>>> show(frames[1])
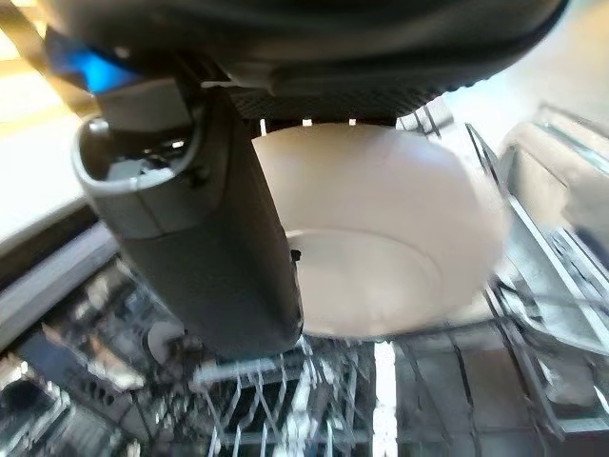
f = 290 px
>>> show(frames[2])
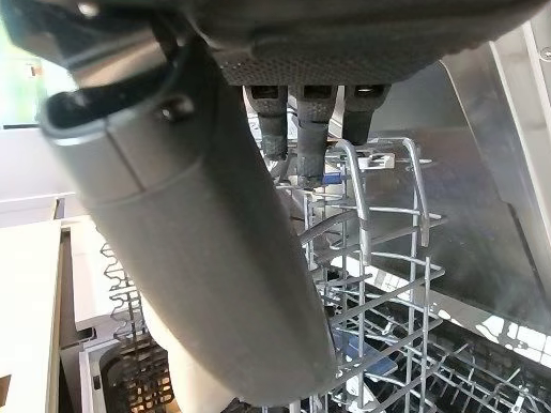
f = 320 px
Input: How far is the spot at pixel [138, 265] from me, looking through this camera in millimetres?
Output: Its depth is about 66 mm.
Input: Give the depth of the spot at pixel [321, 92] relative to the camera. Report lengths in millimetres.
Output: 122 mm.
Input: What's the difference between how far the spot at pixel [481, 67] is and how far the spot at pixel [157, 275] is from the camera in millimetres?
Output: Roughly 134 mm farther from the camera.
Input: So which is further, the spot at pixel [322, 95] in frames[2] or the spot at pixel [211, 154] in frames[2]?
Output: Probably the spot at pixel [322, 95] in frames[2].
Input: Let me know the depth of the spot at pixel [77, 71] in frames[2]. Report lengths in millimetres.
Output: It's roughly 53 mm from the lens.
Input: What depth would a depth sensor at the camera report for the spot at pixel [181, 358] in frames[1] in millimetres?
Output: The camera is 325 mm from the spot at pixel [181, 358] in frames[1].
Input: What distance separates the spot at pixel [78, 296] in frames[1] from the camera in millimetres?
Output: Maybe 228 mm.
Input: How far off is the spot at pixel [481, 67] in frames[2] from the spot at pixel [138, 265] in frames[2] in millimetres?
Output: ~227 mm
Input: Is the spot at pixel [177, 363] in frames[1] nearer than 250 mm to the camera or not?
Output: no
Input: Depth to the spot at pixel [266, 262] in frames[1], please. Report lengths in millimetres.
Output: The spot at pixel [266, 262] in frames[1] sits about 65 mm away.
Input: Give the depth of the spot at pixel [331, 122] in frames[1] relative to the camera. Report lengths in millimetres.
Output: The camera is 97 mm from the spot at pixel [331, 122] in frames[1].
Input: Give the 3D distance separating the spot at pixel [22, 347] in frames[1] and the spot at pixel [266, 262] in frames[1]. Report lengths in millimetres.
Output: It comes to 232 mm.
